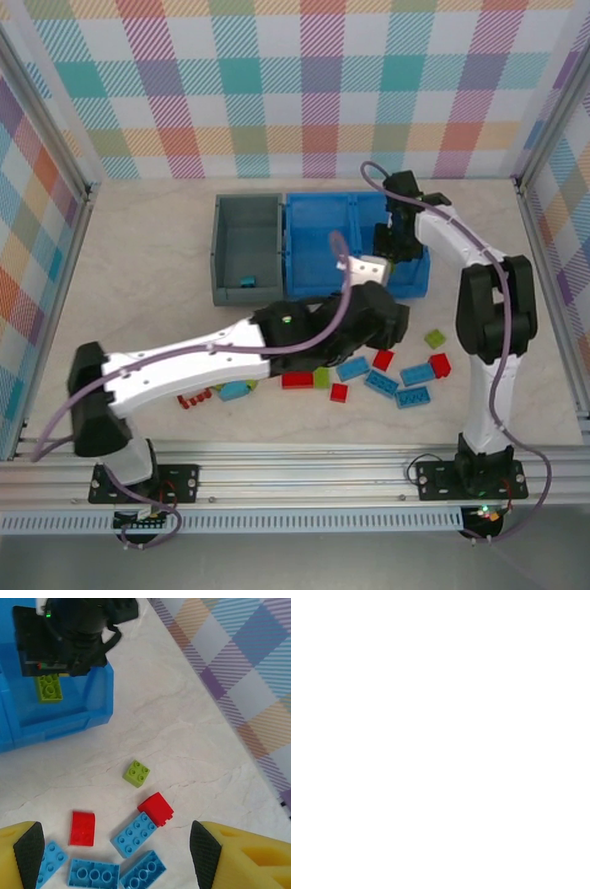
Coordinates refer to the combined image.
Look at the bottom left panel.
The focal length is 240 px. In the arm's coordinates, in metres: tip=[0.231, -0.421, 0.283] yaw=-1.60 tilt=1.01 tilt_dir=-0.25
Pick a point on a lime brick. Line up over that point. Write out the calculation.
Lime brick: at (49, 689)
Spot straight below the gripper: (53, 864)
Gap right in the image ≈ -0.038 m
Gap up in the image ≈ 0.228 m
Image right, in the arm's axes = (cos(yaw), sin(yaw)) = (cos(-1.60), sin(-1.60)) = (-0.029, -1.000)
Image up, in the arm's axes = (-sin(yaw), cos(yaw)) = (1.000, -0.029)
Move = gap right · image right + gap up · image up = -0.038 · (-0.029, -1.000) + 0.228 · (1.000, -0.029) = (0.229, 0.031) m
Goal = tip + move = (0.231, -0.421) + (0.229, 0.031) = (0.460, -0.390) m
Distance to move = √(0.229² + 0.031²) = 0.231 m
Lined up to begin with (within 0.02 m)? 0.231 ≥ 0.02, so no
